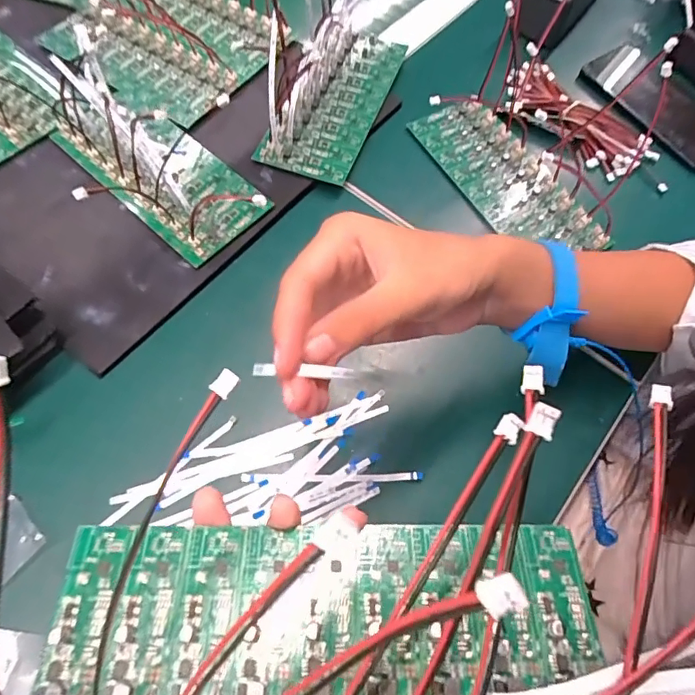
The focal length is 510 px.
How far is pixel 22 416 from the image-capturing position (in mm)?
343

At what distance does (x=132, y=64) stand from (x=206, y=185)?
0.169m

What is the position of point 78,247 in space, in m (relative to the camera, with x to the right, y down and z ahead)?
(-0.213, -0.079, 0.400)

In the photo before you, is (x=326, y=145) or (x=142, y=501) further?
(x=326, y=145)

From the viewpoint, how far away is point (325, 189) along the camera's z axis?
0.432 metres

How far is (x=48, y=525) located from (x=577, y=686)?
303mm

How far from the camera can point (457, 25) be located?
522 mm

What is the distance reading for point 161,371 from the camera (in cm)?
36.2

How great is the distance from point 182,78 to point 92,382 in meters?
0.300

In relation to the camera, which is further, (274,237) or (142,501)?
(274,237)

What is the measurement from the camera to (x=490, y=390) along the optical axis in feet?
1.226

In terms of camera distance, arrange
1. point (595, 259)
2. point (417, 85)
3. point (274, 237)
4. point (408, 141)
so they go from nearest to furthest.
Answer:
point (595, 259) → point (274, 237) → point (408, 141) → point (417, 85)

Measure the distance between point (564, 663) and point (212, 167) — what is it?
0.407 metres

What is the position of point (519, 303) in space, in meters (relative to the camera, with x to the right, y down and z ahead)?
(0.091, -0.023, 0.268)

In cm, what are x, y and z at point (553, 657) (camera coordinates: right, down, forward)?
(7.5, 11.2, 18.3)

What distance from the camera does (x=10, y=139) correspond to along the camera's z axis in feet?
1.420

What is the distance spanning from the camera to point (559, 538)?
0.682ft

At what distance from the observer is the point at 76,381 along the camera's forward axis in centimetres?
35.6

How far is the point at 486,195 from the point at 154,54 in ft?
1.123

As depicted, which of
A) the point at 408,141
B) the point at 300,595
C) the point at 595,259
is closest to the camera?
the point at 300,595

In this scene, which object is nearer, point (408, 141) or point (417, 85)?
point (408, 141)

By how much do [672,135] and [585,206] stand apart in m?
0.134

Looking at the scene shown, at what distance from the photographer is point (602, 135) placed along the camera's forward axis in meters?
0.460
